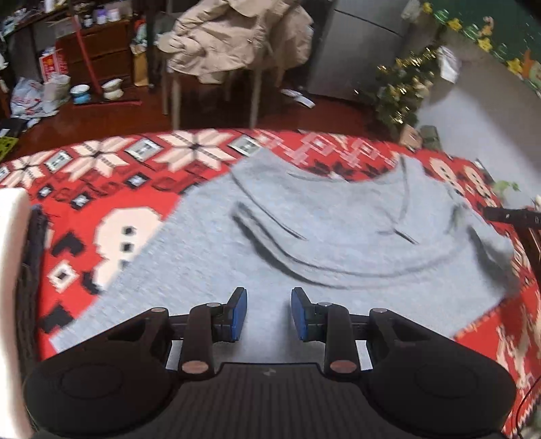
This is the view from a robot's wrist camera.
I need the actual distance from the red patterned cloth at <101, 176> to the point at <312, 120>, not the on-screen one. About 1245 mm apart.
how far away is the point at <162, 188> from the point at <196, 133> approx 100 mm
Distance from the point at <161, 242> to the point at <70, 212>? Roughly 120 mm in a straight line.
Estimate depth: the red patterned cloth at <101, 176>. About 235 mm from the camera.
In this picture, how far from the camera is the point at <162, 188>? I'd estimate 241 mm.
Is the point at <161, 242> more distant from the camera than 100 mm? yep
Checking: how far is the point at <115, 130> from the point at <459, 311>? Best guess: 1412 mm.
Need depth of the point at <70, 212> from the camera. 203 mm, roughly.
